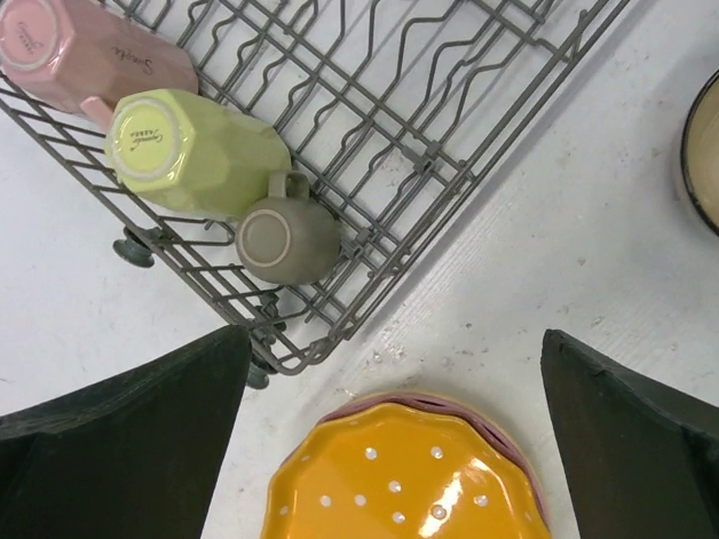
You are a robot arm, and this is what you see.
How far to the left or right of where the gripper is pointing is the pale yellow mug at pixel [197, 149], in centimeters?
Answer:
Best guess: 12.5 cm left.
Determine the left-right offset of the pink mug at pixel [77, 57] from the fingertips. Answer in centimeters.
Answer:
Roughly 20.9 cm left.
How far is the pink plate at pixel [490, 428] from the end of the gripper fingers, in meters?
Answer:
Something like 0.218 m.
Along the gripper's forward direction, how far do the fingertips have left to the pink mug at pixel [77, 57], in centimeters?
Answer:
Around 22.2 cm to go.
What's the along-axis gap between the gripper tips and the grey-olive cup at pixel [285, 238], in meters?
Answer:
0.151 m ahead.
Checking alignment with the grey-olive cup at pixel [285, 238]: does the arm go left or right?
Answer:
Left.
